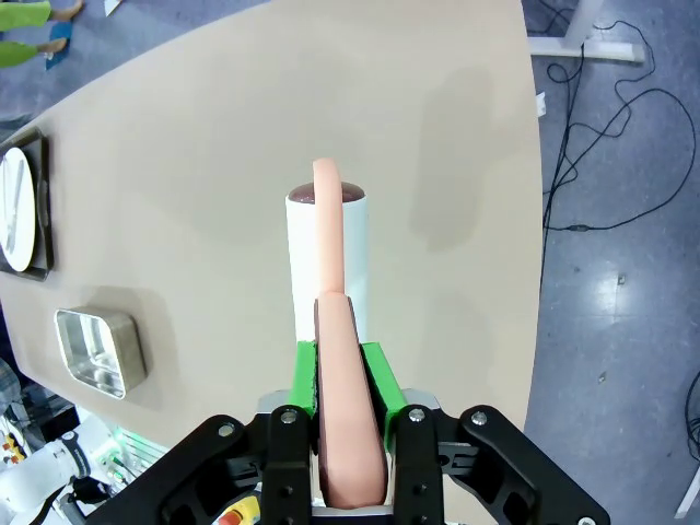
The depth of the roller at pixel x=326, y=245 is 6.9 inches.
The distance between the lens and point x=337, y=237 is 6.9 inches.
Taking depth into account, the roller at pixel x=326, y=245 and point x=337, y=237 are 0.2 inches apart.
The distance separating point x=242, y=275 and point x=594, y=256 is roughly 41.1 inches.
Relative to point x=546, y=504, point x=654, y=417 is further back by 37.3 inches.
The depth offset of point x=594, y=256 relative to point x=242, y=275 is 23.8 inches.
